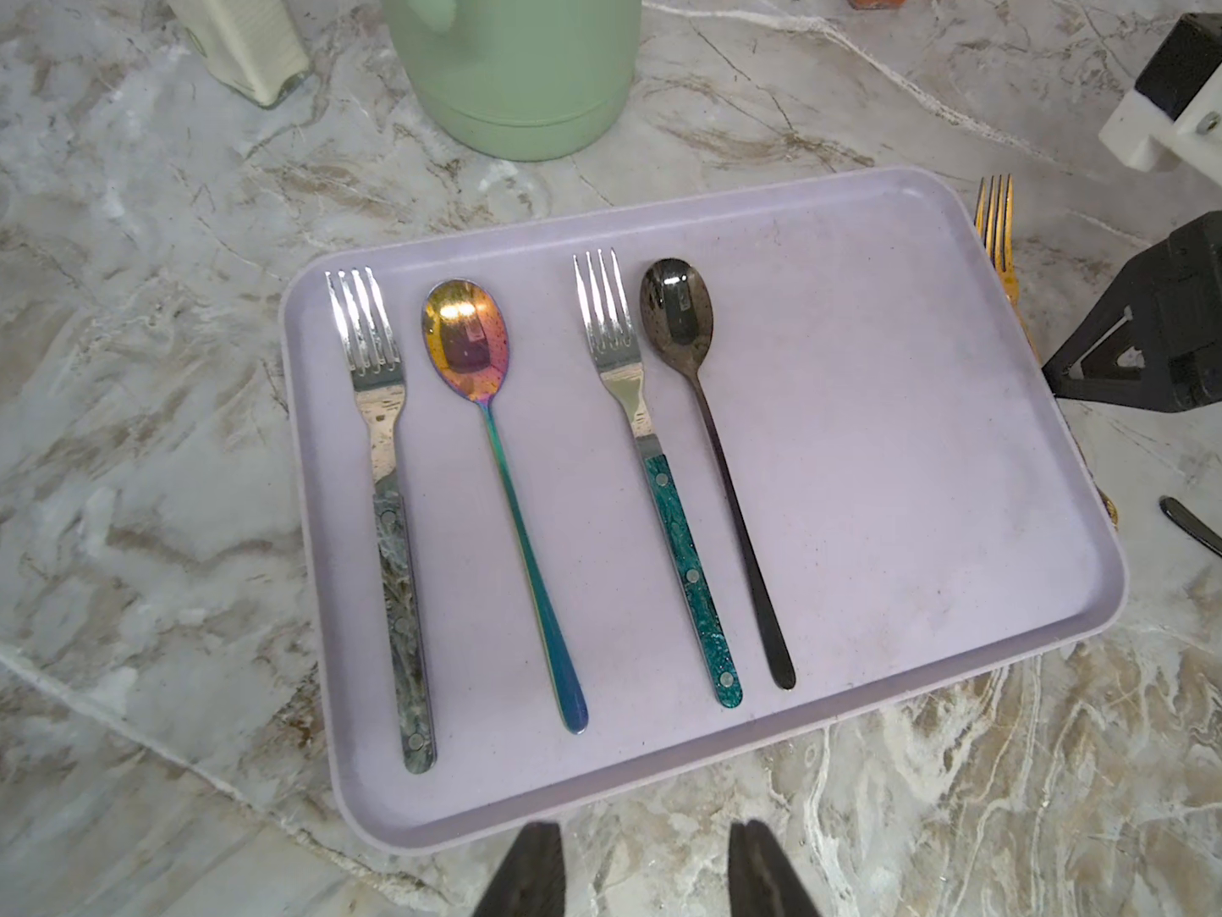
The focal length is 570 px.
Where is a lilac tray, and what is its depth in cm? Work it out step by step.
Pixel: (943, 562)
Edge pixels: (311, 574), (1031, 355)
Span in the image = sqrt((1031 - 311)^2 + (574 - 355)^2) = 753 px
Real span: about 39.1 cm
Depth = focal length * real span / span in the image = 570 * 39.1 / 753 = 29.6 cm
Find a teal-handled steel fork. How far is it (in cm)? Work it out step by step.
Pixel: (604, 305)
Edge pixels: (587, 251), (717, 699)
Span in the image = sqrt((717 - 587)^2 + (699 - 251)^2) = 466 px
Real span: about 23.0 cm
Depth = focal length * real span / span in the image = 570 * 23.0 / 466 = 28.1 cm
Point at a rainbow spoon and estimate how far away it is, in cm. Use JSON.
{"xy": [463, 323], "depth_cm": 27.0}
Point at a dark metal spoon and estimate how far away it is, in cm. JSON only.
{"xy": [677, 312], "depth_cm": 29.0}
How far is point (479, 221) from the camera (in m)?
0.314
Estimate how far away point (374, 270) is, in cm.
29.3
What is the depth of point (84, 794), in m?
0.224
